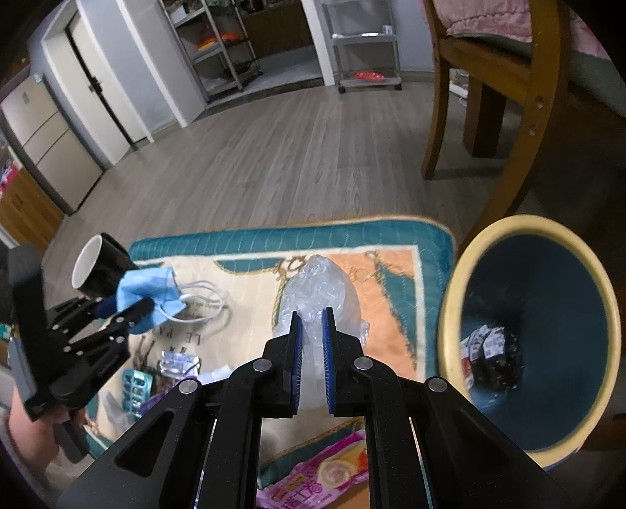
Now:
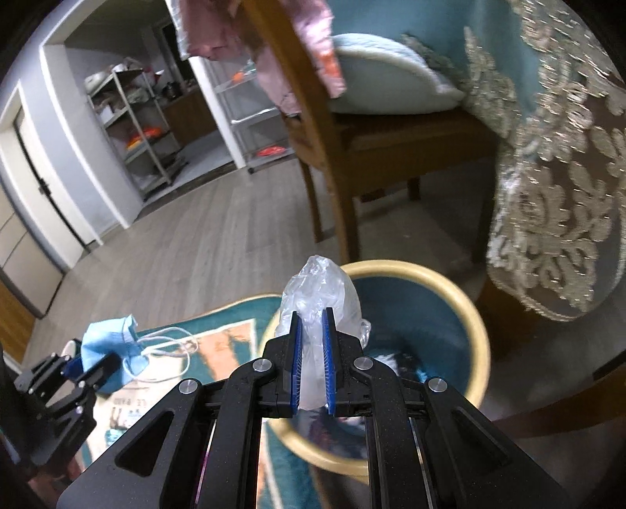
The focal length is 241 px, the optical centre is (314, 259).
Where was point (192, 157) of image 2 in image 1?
[267, 69]
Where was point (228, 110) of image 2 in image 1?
[330, 24]
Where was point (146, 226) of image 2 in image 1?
[207, 126]
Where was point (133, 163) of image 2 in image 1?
[202, 63]
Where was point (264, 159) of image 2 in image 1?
[359, 82]
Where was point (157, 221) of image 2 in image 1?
[222, 122]
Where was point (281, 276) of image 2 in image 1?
[381, 201]
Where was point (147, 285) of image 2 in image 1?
[203, 184]
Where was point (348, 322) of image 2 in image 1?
moved
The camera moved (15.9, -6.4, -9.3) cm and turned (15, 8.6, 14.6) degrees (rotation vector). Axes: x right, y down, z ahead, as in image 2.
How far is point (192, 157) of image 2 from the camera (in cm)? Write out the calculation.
Match in image 1: (267, 69)
Lens distortion: too large to triangulate
Estimated depth ≈ 235.8 cm
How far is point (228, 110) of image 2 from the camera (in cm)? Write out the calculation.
Match in image 1: (330, 24)
Lens distortion: too large to triangulate
Estimated depth ≈ 115.7 cm
